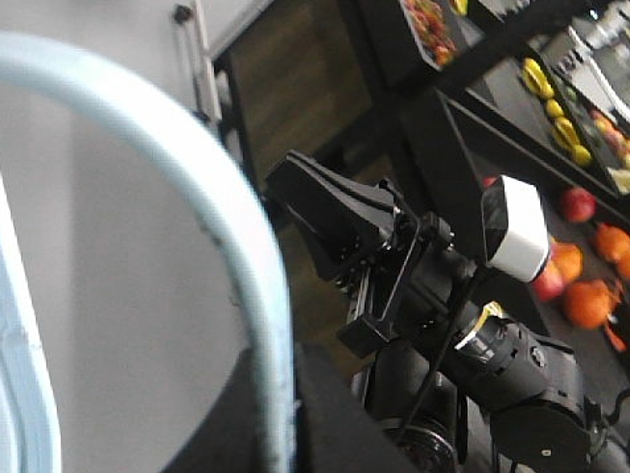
Guess how far the surface at (252,23) is from the lens. [inches] No need to be exact.
approximately 82 inches
Determine whether the surface at (501,391) or the surface at (348,139) is closer to the camera.
the surface at (501,391)
Tell me the distance between the camera and the surface at (262,283). [inches] No need to be exact.
approximately 4 inches
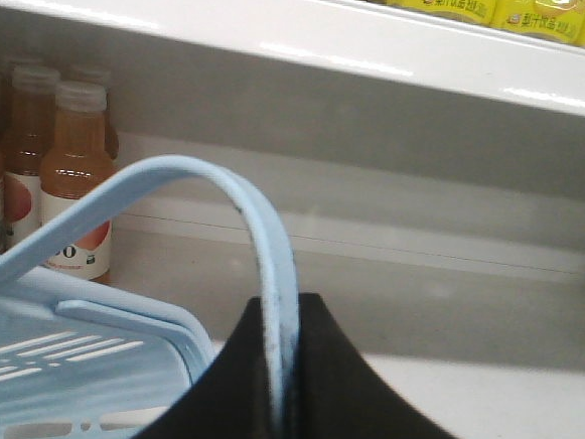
Guess how far the surface at (570,144) is from the lens. [inches] No need to be exact.
approximately 25 inches
Determine whether the surface at (7,102) or the surface at (463,232) is closer to the camera.
the surface at (7,102)
Tell me the distance between the camera and the surface at (575,349). [inches] No need to be exact.
approximately 24 inches
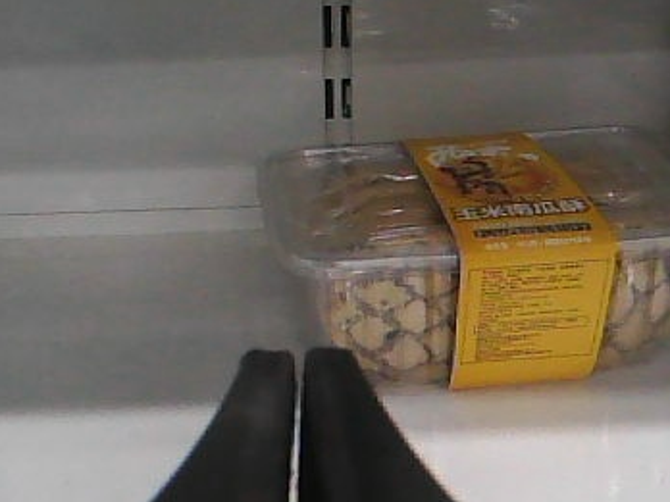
Guess how far the surface at (540,185) is from the lens. [inches] No need to be exact.
approximately 19 inches
Determine whether the surface at (255,366) or the surface at (264,95) is closer to the camera.
the surface at (255,366)
Tell me the distance between the camera and the surface at (380,160). [inches] No need to be exact.
approximately 21 inches
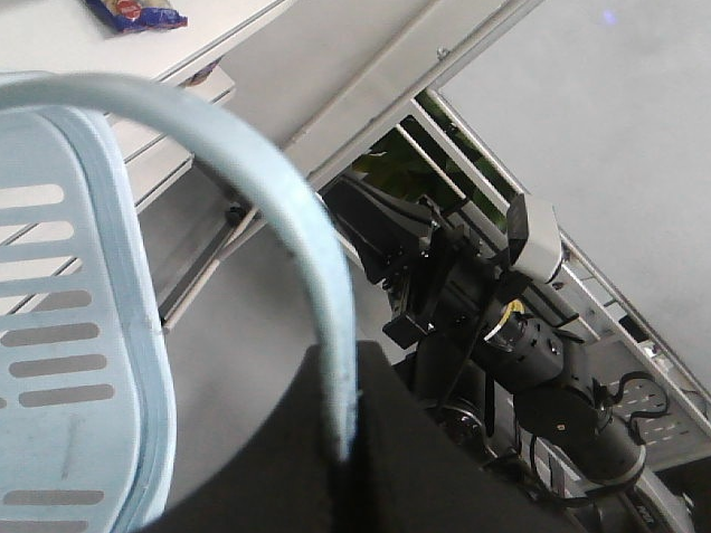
Guess how far the surface at (224,201) is from the lens. [inches] No need to be exact.
approximately 67 inches
Determine whether the surface at (136,102) or the surface at (590,448) is closer to the camera.
the surface at (136,102)
Tell me the distance between the camera and the surface at (227,215). [inches] No need to be exact.
approximately 67 inches
